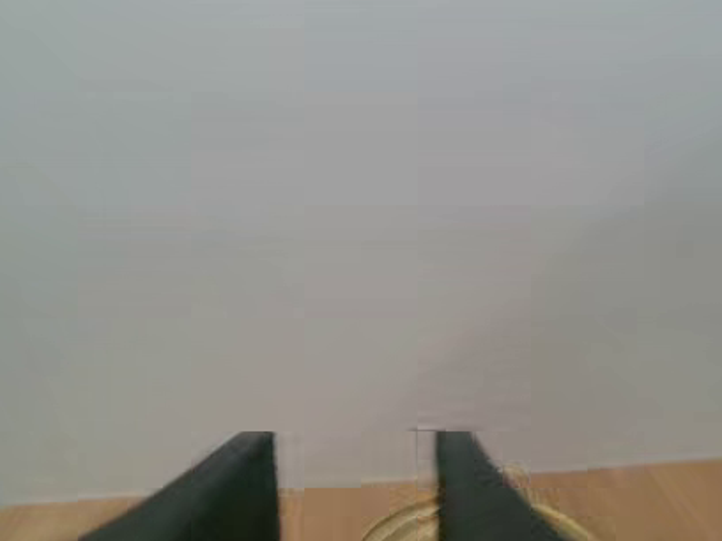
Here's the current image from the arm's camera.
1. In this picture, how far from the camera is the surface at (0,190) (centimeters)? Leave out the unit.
51.8
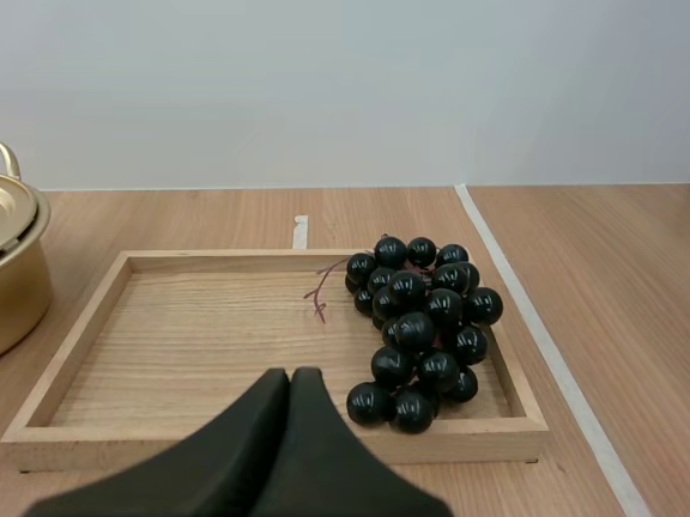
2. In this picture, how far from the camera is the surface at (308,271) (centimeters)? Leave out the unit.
34.7
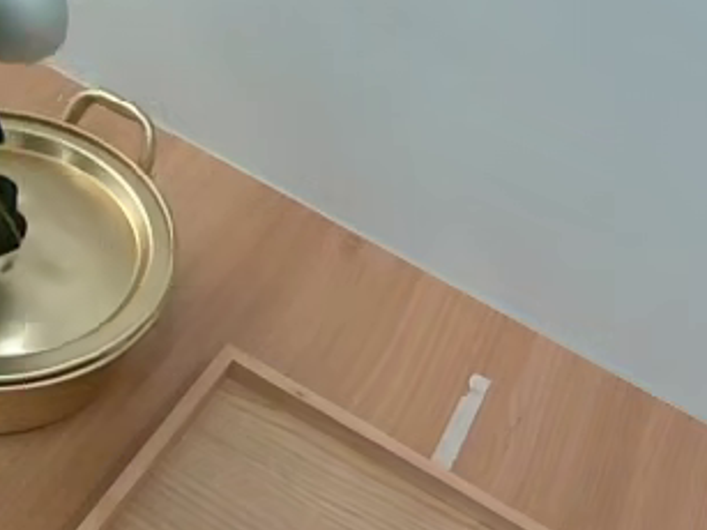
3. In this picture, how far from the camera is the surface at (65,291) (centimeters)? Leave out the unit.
40.0
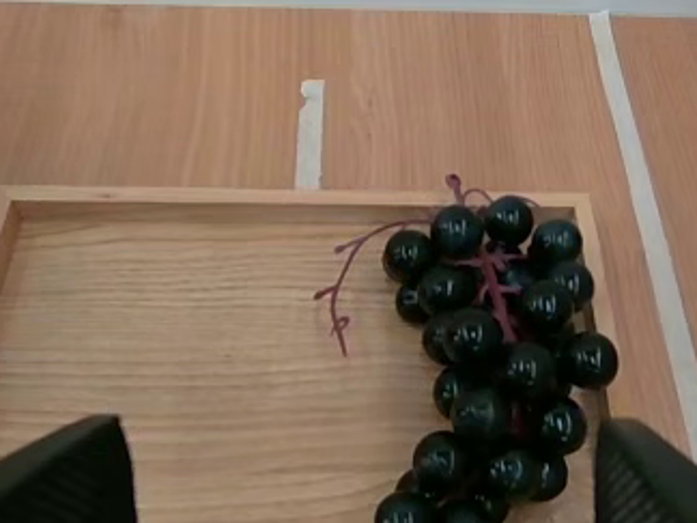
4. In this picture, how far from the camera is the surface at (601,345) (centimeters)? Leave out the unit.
28.8
